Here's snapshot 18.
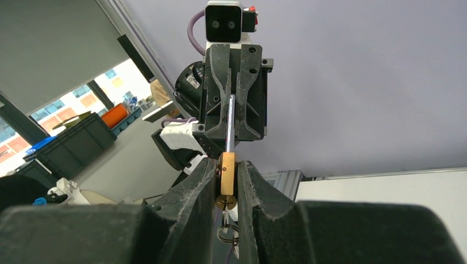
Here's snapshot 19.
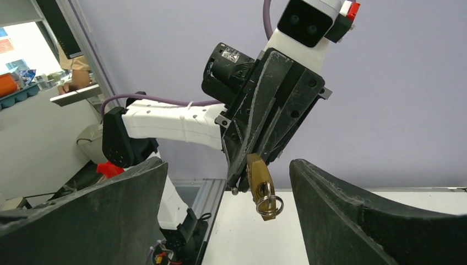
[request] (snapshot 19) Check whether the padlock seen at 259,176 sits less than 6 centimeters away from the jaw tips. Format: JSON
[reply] {"result": true}
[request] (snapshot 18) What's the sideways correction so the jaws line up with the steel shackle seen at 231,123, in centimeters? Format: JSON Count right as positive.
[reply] {"right_cm": 0.2}
